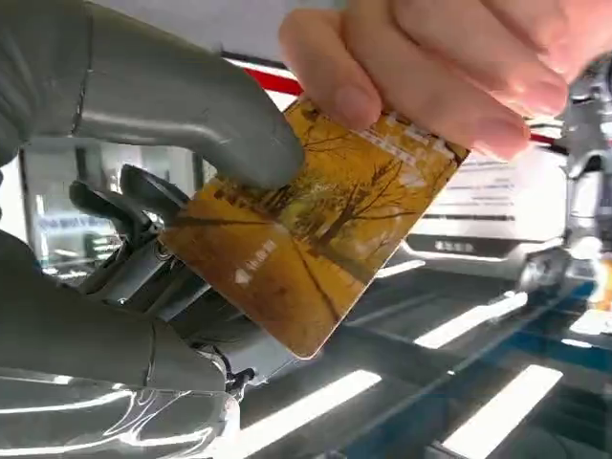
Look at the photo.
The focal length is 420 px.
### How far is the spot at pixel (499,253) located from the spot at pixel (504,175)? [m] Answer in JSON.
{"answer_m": 1.37}

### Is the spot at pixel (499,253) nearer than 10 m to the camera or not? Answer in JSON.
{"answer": true}

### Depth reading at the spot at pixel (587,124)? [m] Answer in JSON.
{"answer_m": 1.48}

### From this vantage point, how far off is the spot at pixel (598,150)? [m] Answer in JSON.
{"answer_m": 1.47}

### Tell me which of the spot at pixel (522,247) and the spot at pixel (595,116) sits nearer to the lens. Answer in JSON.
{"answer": "spot at pixel (595,116)"}

